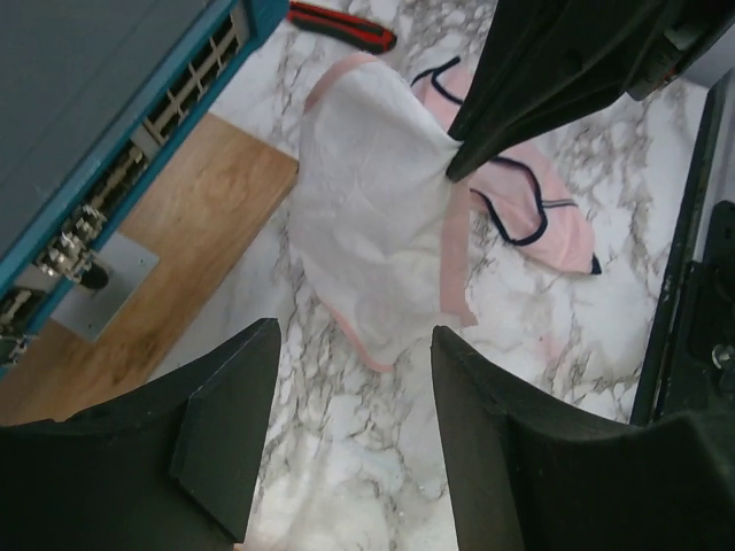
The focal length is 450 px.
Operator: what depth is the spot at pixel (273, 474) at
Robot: around 40.2 cm
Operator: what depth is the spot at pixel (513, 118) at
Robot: around 17.2 cm
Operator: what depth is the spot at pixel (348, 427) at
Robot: around 41.9 cm
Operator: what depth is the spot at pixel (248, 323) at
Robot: around 44.5 cm
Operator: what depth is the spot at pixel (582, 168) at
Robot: around 53.0 cm
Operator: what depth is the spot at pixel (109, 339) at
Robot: around 41.8 cm
